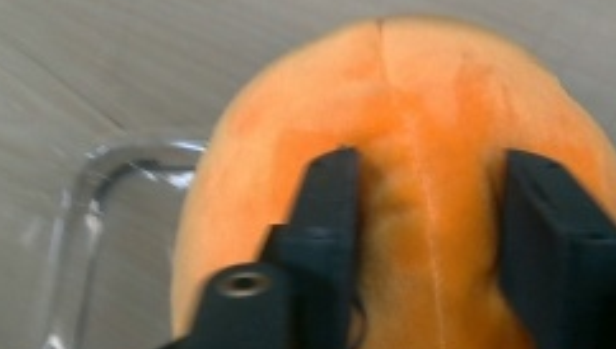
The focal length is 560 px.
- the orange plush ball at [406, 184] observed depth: 10.6 centimetres
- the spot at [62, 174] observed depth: 24.7 centimetres
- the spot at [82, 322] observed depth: 23.0 centimetres
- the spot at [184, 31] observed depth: 25.4 centimetres
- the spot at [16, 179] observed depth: 25.1 centimetres
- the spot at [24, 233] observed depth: 24.4 centimetres
